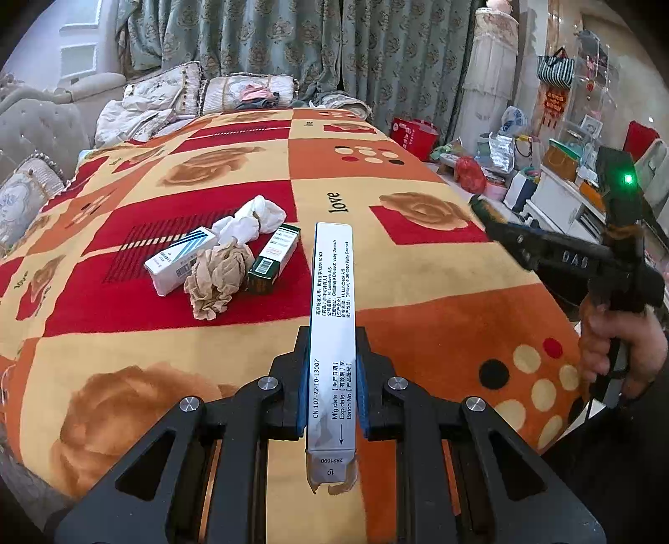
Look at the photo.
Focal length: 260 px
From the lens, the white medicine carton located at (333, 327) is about 4 inches away.
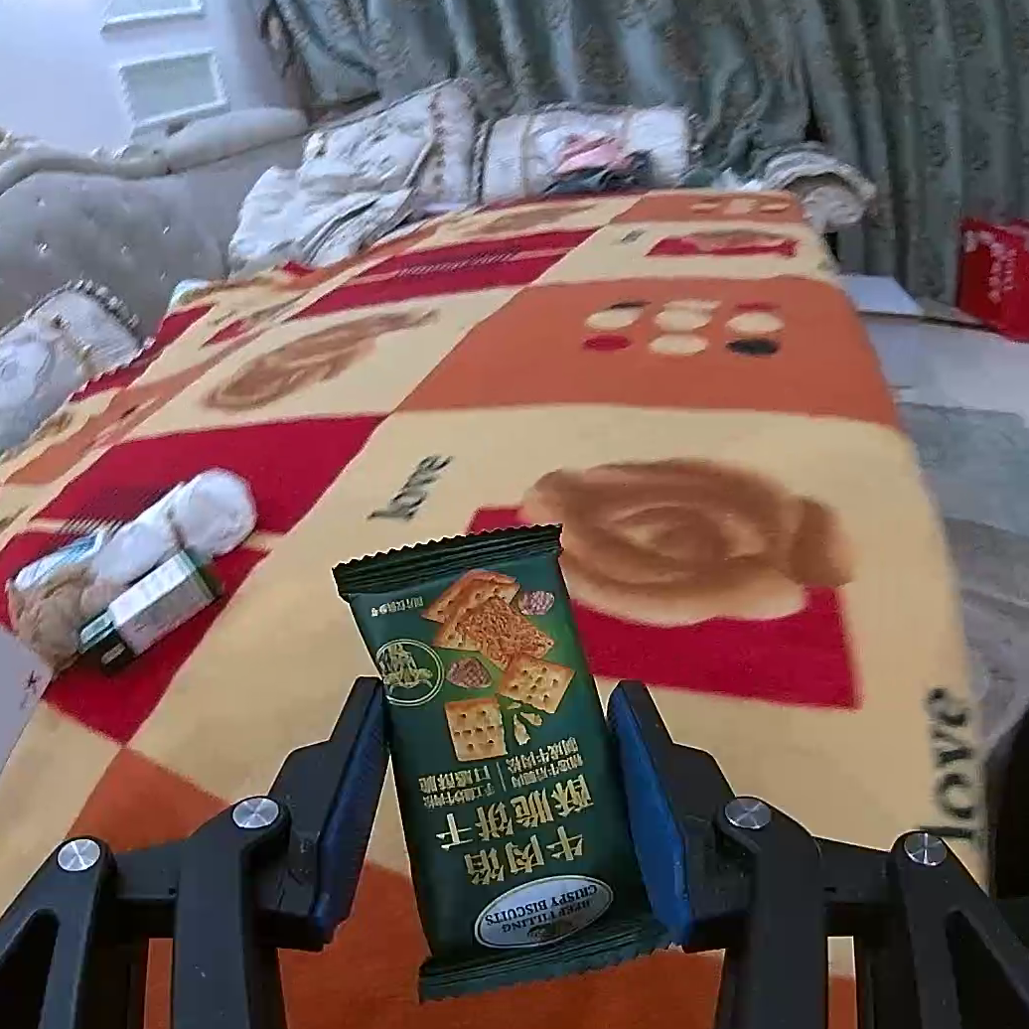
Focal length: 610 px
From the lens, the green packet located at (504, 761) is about 4 inches away.
